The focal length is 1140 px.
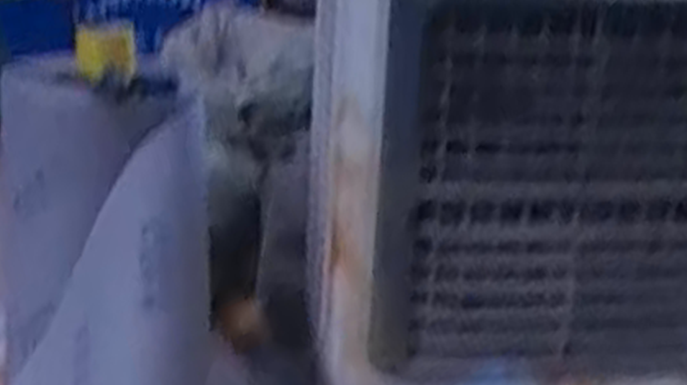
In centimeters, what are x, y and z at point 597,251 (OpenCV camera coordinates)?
(38.4, 8.9, 172.6)

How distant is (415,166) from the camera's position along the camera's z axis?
161.4 centimetres

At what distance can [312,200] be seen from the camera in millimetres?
2144

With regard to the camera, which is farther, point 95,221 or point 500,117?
point 95,221

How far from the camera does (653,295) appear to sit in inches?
69.23

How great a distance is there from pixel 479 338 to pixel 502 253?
15.1 cm

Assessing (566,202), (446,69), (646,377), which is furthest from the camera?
(646,377)

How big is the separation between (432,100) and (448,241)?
0.231m

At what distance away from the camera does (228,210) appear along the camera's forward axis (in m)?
2.409

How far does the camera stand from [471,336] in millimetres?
1753

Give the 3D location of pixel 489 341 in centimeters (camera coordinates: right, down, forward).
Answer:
(22.4, 22.9, 175.6)

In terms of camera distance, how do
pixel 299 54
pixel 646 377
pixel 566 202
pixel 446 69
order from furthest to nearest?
pixel 299 54 > pixel 646 377 > pixel 566 202 > pixel 446 69

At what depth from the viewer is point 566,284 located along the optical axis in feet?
5.713

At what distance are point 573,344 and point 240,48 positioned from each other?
1.078 meters

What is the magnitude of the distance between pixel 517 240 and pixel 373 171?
0.262 meters

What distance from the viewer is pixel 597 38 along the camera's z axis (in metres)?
1.556

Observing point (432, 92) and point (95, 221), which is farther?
point (95, 221)

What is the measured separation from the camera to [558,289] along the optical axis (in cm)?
173.6

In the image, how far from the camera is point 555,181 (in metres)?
1.655

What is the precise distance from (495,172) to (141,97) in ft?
1.669

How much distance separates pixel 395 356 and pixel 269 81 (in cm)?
76.9

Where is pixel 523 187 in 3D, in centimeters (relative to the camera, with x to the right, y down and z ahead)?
(26.2, -0.7, 165.8)
